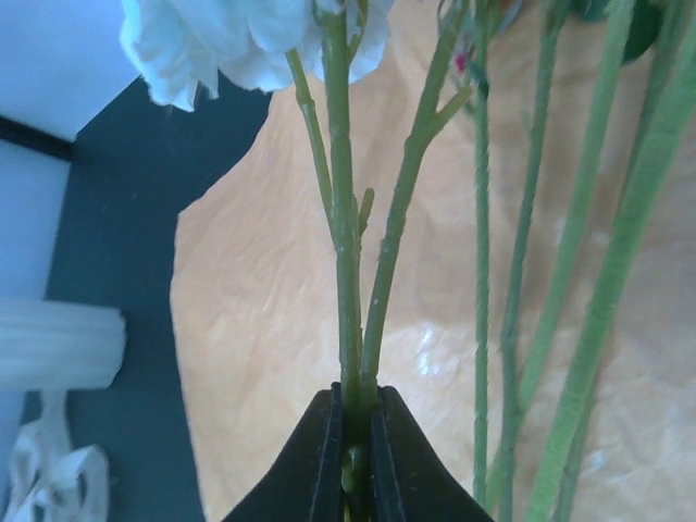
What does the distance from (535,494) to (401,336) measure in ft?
0.276

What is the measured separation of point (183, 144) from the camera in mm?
433

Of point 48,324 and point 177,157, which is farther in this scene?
point 177,157

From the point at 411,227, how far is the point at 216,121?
259 mm

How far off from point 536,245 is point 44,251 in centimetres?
77.6

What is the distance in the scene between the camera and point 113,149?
0.572 metres

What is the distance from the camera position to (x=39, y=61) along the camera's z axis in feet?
1.780

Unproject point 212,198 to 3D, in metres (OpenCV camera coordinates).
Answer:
(-0.114, -0.055, 0.368)

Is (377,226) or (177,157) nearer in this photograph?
(377,226)

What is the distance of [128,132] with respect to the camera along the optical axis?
0.547 m

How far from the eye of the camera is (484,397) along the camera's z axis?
184mm

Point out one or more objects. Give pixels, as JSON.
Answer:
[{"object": "flower stem", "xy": [346, 250]}]

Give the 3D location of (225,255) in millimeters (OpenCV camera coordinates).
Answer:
(-90, -6, 326)

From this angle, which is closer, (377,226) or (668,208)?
(668,208)

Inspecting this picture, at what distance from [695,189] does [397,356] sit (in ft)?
0.450

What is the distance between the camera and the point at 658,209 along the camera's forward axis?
0.514 feet

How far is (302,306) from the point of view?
24.6 cm

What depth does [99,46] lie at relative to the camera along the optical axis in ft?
1.681
